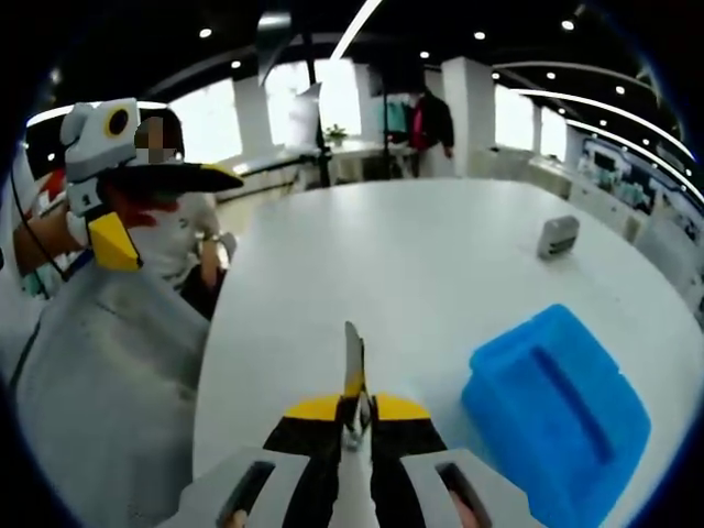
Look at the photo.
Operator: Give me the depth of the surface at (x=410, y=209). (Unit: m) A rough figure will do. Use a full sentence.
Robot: The camera is separated from the surface at (x=410, y=209) by 0.48 metres.
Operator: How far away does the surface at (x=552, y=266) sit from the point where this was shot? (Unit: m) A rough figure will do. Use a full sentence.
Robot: The surface at (x=552, y=266) has a depth from the camera of 0.29 metres.
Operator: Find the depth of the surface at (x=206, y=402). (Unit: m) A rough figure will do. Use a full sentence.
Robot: The picture puts the surface at (x=206, y=402) at a depth of 0.16 metres.
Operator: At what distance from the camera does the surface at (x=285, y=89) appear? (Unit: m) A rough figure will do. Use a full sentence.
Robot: The estimated depth of the surface at (x=285, y=89) from the camera is 2.63 metres.
